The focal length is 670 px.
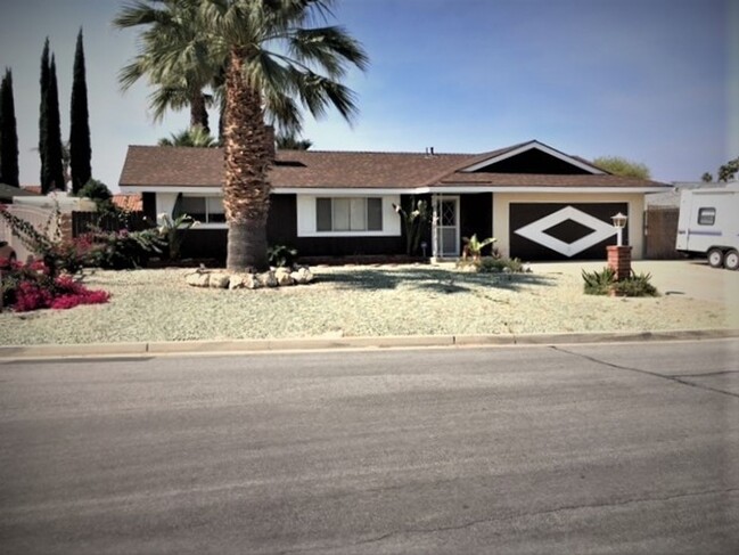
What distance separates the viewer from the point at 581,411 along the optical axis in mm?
6198

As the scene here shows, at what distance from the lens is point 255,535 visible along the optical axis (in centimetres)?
374

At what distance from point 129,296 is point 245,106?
4.85 meters

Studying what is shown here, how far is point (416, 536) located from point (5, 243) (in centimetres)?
1636

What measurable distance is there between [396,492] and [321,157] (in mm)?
21975

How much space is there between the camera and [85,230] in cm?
2049

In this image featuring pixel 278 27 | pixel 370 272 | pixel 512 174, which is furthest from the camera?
pixel 512 174

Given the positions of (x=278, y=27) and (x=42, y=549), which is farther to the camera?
(x=278, y=27)

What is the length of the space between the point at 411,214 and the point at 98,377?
1563 cm

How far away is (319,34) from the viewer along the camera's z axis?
1481 cm

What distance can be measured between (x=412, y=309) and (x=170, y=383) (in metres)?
5.50

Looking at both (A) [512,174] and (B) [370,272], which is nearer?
(B) [370,272]

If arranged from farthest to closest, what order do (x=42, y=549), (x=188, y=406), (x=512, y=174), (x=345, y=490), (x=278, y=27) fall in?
(x=512, y=174) → (x=278, y=27) → (x=188, y=406) → (x=345, y=490) → (x=42, y=549)

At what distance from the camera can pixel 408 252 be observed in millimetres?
23077

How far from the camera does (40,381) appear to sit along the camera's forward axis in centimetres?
758

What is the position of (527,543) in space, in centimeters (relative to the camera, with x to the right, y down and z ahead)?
(87, 145, 366)

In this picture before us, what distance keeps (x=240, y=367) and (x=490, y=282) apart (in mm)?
8551

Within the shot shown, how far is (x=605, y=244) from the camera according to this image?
23.9 meters

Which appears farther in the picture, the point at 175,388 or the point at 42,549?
the point at 175,388

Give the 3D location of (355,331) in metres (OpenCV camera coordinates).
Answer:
(-0.21, 0.84, 10.44)

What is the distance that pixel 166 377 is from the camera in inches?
306

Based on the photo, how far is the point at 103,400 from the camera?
21.9ft

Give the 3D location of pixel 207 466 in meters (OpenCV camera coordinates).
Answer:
(-1.16, 1.36, 4.80)
